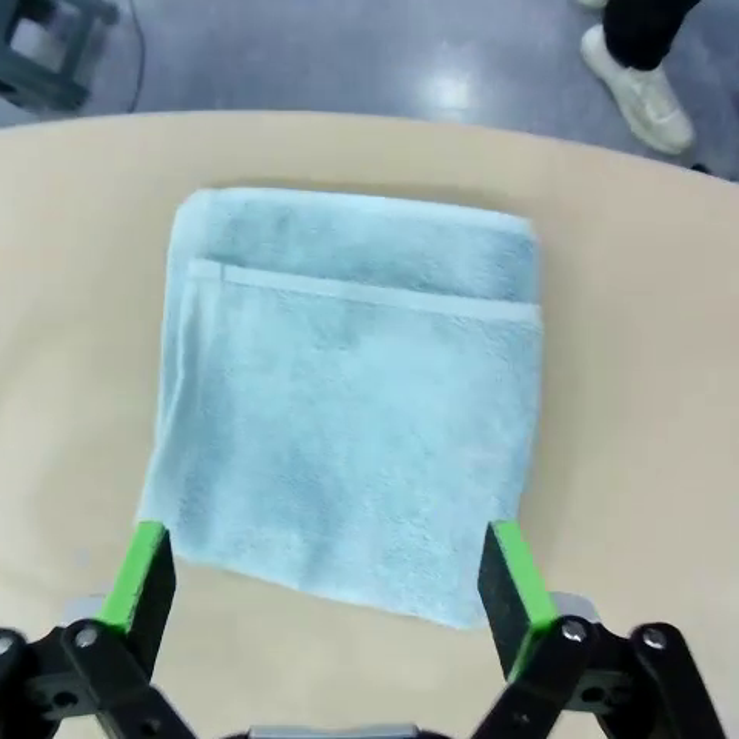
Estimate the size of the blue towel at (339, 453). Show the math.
Real size ≈ 18.9 cm
Endpoints: (323, 595), (369, 197)
Size in pixels = sqrt((369 - 323)^2 + (595 - 197)^2) = 401 px
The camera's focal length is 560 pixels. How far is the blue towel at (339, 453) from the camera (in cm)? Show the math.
Distance from the camera = focal length * real size / size in pixels = 560 * 18.9 / 401 = 26.4 cm
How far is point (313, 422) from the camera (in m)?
0.267
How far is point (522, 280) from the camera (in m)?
0.216
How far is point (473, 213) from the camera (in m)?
0.217
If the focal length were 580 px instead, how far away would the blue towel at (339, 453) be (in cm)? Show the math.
Distance from the camera = focal length * real size / size in pixels = 580 * 18.9 / 401 = 27.3 cm
